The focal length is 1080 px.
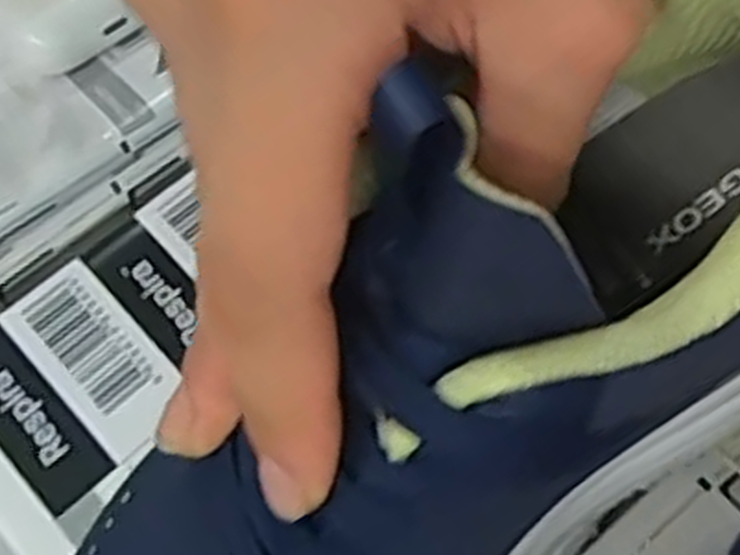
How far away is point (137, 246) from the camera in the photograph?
0.971 feet

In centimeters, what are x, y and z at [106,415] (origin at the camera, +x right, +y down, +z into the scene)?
(-6.5, 3.4, 27.8)

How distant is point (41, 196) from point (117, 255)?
0.026 metres

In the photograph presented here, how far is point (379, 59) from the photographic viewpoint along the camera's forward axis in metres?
0.140

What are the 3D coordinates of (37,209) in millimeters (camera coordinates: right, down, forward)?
(-90, -19, 298)

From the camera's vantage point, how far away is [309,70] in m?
0.138

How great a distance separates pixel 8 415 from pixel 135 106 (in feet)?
0.303

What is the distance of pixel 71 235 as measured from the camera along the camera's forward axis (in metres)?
0.306

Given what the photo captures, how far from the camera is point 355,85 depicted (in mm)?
140

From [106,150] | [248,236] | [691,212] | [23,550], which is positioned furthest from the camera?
[106,150]

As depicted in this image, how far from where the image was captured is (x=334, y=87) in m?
0.140

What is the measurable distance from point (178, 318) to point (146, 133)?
0.055 metres

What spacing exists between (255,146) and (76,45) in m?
0.204

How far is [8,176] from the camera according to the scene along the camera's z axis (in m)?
0.303

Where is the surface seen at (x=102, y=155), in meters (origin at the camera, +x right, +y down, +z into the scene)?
(-0.074, -0.034, 0.301)

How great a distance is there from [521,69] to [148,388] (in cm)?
15.3

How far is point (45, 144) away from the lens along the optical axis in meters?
0.306

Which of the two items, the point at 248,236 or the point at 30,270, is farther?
the point at 30,270

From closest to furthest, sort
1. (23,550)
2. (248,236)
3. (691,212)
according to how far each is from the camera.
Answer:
(248,236) < (691,212) < (23,550)

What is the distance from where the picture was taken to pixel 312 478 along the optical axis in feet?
0.551

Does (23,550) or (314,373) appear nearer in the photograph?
(314,373)

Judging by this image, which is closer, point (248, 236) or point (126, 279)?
point (248, 236)

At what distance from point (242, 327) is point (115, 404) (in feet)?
0.467
